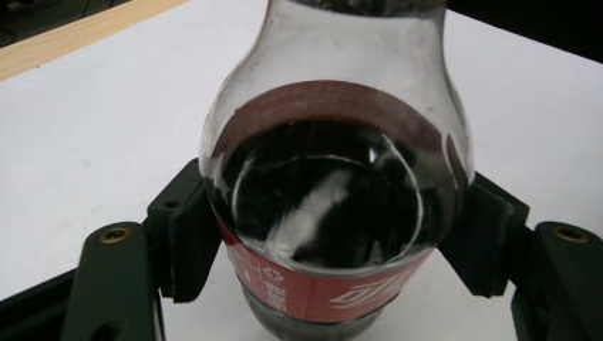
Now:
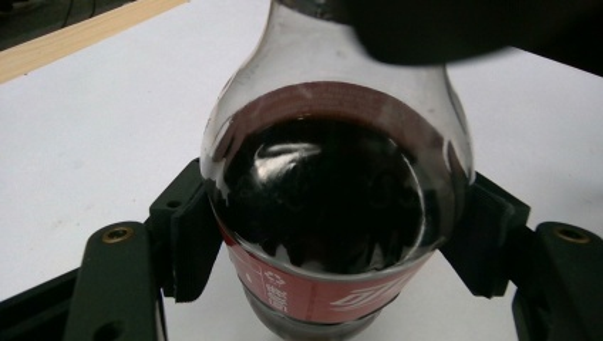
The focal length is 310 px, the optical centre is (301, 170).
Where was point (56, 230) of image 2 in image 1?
[61, 232]
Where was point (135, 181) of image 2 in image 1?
[145, 182]
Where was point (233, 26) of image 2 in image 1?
[251, 20]
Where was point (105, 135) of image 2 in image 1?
[116, 132]
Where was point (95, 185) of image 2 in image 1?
[104, 185]
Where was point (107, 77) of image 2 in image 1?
[120, 71]
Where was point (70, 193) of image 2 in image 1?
[77, 193]
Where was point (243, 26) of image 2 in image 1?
[262, 20]
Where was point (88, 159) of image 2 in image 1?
[98, 157]
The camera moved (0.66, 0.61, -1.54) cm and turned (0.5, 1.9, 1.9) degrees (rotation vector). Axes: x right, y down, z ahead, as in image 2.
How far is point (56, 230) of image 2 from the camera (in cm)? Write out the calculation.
In image 1: (61, 232)
Lens distortion: small
Without the rotation = (61, 232) rotated by (-0.5, -1.9, -1.9) degrees = (46, 245)
Shift in y = 245 − 230 = 15 px
Pixels from centre = 245 − 170 = 75 px
Depth = (focal length × move down − pixels from centre × move ahead) / shift = (310 × 0.61 − 75 × (-1.54)) / 15 = (189.1 − (-115.5)) / 15 = 304.6 / 15 = 20.3 cm
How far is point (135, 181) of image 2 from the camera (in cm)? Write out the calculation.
In image 1: (145, 182)
Lens distortion: small
Without the rotation = (145, 182) rotated by (-0.5, -1.9, -1.9) degrees = (132, 190)
Shift in y = 190 − 181 = 9 px, too small to triangulate
Depth by eye ≈ 23.3 cm
